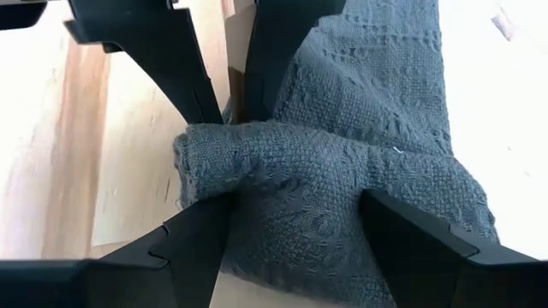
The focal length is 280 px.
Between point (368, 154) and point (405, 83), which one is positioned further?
point (405, 83)

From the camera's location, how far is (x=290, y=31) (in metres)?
0.085

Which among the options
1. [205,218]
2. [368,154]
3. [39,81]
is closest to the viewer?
[205,218]

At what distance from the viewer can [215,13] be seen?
18.4 centimetres

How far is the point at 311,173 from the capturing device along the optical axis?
0.306 feet

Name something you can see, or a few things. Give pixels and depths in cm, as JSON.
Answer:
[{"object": "folded hump", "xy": [291, 171], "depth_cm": 9.2}]

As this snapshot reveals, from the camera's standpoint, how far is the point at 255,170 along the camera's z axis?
8.9 centimetres

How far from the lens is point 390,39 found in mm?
168

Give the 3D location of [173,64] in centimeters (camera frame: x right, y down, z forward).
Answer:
(-2.9, -2.6, 8.0)

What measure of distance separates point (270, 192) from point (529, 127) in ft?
0.534

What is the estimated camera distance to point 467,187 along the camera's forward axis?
0.106 metres

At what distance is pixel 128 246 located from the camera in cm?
6.2

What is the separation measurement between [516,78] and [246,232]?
0.197m

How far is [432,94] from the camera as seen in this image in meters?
0.151

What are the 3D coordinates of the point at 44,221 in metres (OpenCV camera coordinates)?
(-0.096, 0.028, 0.116)

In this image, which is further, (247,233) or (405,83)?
(405,83)

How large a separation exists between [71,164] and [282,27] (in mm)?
115

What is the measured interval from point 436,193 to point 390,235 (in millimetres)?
34
